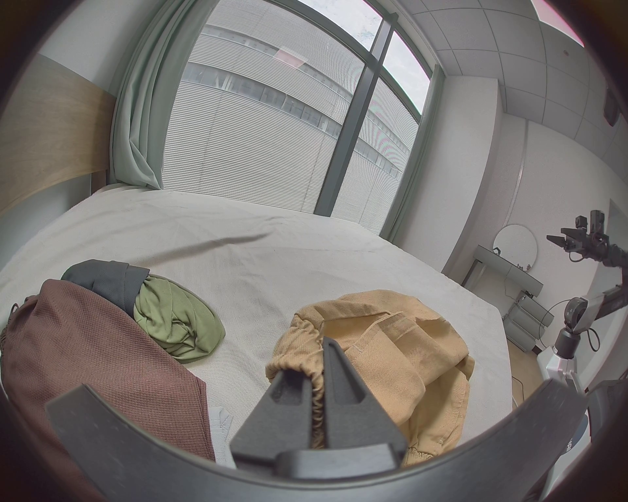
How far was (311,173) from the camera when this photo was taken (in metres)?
1.359

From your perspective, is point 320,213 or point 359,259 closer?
point 359,259

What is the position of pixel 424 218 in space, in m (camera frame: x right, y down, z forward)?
(1.345, -0.401, 1.819)

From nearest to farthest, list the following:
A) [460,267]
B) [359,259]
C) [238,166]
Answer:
1. [359,259]
2. [238,166]
3. [460,267]

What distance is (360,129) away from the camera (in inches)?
49.72

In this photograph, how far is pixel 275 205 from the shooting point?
1304mm

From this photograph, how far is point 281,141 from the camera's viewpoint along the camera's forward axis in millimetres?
1088

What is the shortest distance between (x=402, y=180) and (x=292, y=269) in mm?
1995

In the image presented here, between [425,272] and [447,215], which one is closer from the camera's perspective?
[425,272]

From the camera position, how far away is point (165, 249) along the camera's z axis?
302mm

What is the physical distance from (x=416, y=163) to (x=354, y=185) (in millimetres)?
973

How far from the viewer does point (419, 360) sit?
0.115m

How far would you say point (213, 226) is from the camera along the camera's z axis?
0.511 m

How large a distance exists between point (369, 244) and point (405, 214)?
133.0cm

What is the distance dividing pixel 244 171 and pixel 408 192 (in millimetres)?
1834

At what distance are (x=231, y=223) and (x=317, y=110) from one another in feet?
3.918

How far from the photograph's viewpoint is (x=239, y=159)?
0.990 meters

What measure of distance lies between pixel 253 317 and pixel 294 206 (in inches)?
49.43

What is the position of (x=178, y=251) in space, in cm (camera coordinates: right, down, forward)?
(-30.0, -0.1, 31.6)

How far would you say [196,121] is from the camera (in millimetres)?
717

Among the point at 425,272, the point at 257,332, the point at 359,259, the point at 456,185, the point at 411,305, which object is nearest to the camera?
the point at 257,332

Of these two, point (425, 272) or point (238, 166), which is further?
point (238, 166)

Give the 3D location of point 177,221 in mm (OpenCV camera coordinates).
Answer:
(-439, -99, 452)
